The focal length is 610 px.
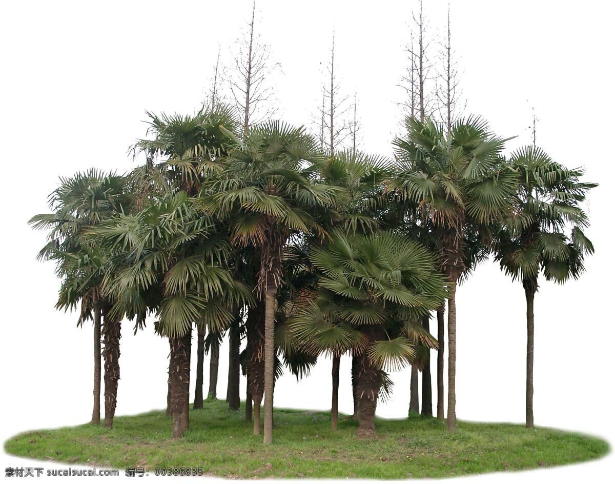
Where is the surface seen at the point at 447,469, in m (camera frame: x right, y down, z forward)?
(2.93, 4.77, 12.68)

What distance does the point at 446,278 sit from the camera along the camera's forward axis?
16156mm

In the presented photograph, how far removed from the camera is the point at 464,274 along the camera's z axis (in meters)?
18.6

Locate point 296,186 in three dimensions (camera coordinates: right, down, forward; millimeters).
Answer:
(-257, -1359, 14805)

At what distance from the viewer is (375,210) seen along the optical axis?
17453mm

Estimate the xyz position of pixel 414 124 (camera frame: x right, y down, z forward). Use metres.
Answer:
(2.92, -3.19, 16.45)

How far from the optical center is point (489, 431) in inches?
639

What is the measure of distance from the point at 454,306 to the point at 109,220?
9.36 metres

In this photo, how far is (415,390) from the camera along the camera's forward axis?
67.2 ft

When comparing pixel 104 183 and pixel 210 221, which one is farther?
pixel 104 183

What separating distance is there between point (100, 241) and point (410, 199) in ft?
28.2

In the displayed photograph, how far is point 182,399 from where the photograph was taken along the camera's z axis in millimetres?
15719

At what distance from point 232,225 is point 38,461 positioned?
7.11 meters

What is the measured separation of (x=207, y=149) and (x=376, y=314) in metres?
6.59

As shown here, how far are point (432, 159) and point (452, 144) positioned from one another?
807 millimetres

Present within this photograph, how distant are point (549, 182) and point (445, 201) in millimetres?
3628

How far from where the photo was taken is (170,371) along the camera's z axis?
52.0 feet

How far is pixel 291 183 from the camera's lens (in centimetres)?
1481

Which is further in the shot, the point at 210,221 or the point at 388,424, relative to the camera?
the point at 388,424

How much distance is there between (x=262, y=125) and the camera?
14852 mm
